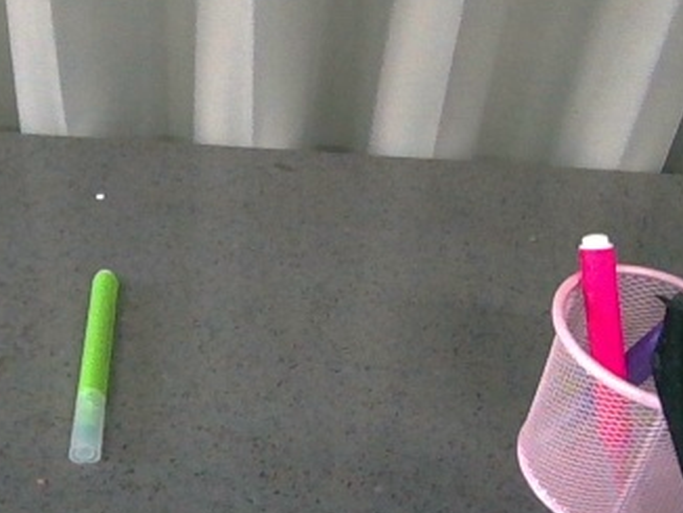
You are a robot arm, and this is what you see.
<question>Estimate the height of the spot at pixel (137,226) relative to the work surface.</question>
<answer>0.000 meters</answer>
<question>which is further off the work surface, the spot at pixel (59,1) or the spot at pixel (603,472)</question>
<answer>the spot at pixel (59,1)</answer>
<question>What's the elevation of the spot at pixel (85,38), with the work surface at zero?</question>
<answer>0.090 meters</answer>
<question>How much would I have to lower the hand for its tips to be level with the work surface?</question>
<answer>0.273 meters</answer>
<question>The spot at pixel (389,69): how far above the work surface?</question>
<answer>0.073 meters</answer>
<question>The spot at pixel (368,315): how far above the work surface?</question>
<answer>0.000 meters</answer>
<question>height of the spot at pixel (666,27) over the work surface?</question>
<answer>0.130 meters</answer>
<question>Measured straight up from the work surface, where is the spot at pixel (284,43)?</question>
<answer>0.097 meters</answer>
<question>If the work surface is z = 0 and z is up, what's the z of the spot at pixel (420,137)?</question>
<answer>0.020 meters</answer>
